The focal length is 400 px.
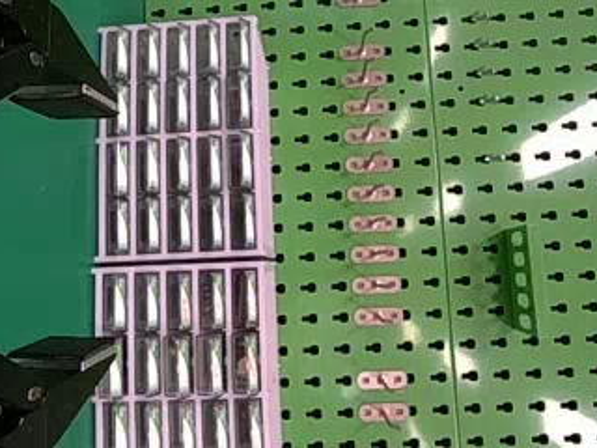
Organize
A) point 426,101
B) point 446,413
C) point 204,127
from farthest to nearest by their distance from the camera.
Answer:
1. point 426,101
2. point 446,413
3. point 204,127

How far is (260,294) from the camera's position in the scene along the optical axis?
19.87 inches

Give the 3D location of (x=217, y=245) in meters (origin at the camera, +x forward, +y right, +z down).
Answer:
(0.514, -0.104, 0.027)

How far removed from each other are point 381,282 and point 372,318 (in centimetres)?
5.8

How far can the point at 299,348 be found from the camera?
64.0 centimetres

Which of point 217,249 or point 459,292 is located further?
point 459,292

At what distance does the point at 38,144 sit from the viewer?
0.422 m

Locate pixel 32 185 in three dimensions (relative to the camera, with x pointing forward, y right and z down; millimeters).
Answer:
(411, -274, -39)

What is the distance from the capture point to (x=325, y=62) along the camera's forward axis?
2.272ft

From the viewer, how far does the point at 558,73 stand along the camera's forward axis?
67.2cm

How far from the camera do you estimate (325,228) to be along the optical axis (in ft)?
2.168

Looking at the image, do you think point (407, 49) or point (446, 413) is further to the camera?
point (407, 49)

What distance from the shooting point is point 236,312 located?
501 mm

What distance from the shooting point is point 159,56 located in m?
0.549

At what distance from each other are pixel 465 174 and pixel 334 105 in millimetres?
244

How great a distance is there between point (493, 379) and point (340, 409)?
242mm

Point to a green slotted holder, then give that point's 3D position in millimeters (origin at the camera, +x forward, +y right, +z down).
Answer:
(519,280), at (595, 327, 85)

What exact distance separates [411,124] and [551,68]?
0.836 feet
